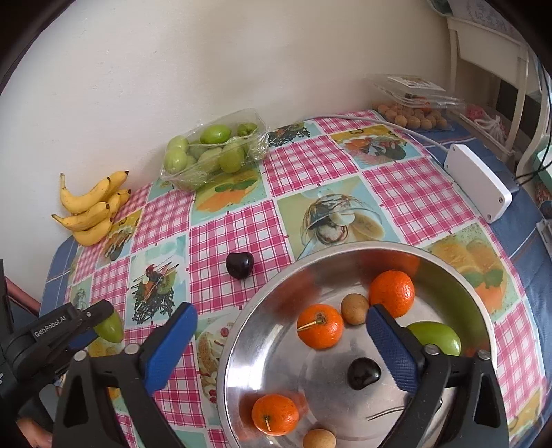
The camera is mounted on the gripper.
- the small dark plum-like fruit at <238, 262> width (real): 2.8 centimeters
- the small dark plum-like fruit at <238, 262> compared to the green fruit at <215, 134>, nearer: the small dark plum-like fruit
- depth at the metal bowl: 16.6 centimeters
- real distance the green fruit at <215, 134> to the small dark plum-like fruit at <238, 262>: 22.6 centimeters
